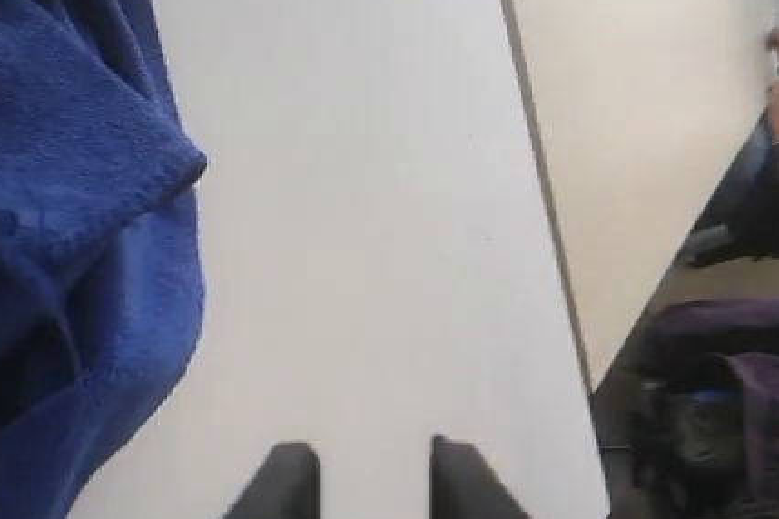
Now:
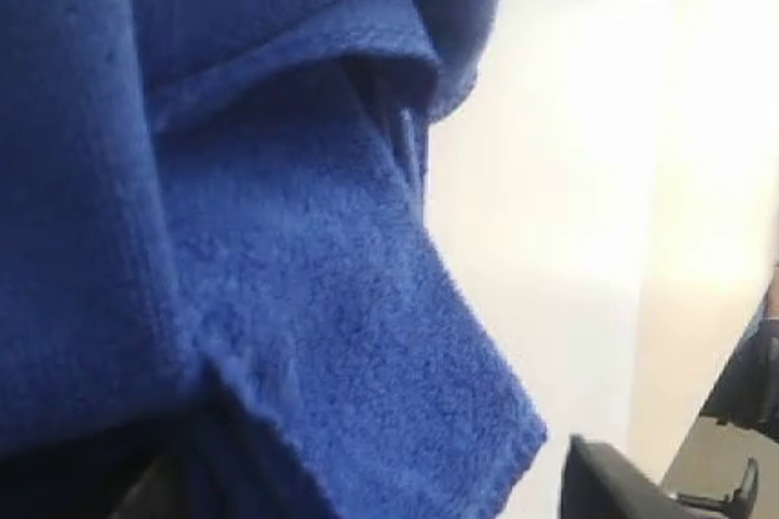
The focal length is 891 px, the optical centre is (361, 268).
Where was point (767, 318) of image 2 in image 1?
[772, 144]
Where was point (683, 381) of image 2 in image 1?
[636, 205]
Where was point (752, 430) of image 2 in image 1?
out of view
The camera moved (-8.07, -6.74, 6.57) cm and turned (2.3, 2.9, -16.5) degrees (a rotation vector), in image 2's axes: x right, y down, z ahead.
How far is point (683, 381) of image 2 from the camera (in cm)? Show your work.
Same point in image 1: (636, 205)
Lens distortion: small
Corrected for the turn = (636, 205) rotated by (-2.3, -2.9, 16.5) degrees = (589, 314)
Shift in x = 589 - 683 = -94 px
Pixels from centre = 589 - 361 = 228 px
Depth = (focal length * move right - pixels from centre * move ahead) / shift = (891 * (-8.07) - 228 * 6.57) / (-94) = (-7190.37 - 1497.96) / (-94) = -8688.33 / (-94) = 92.4 cm
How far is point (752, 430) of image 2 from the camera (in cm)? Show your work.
Same point in image 1: out of view, so can't triangulate
Depth by eye ≈ 262.1 cm
